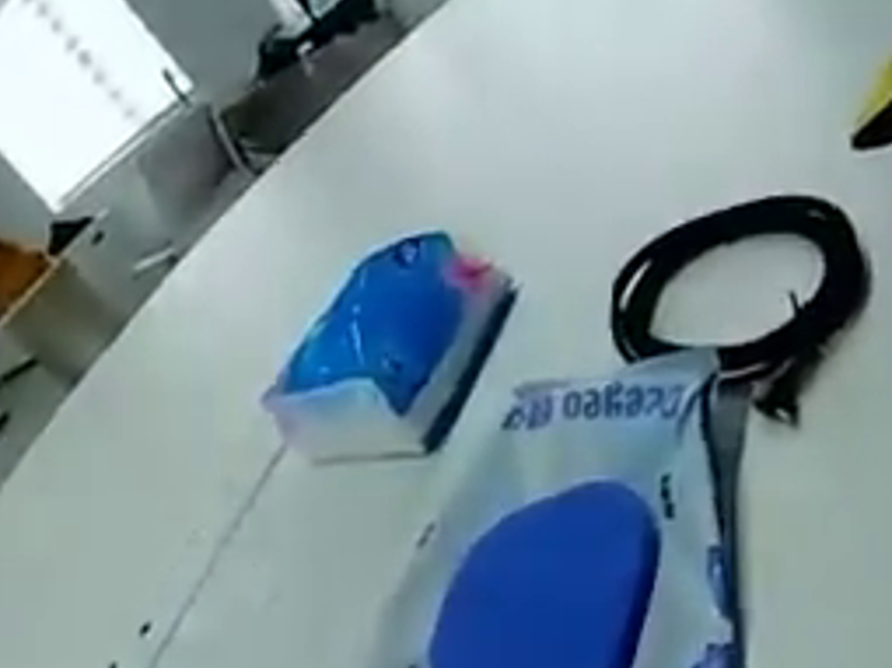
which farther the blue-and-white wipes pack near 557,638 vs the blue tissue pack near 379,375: the blue tissue pack
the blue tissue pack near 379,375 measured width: 9.1 centimeters
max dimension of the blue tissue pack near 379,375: 14.8 centimeters
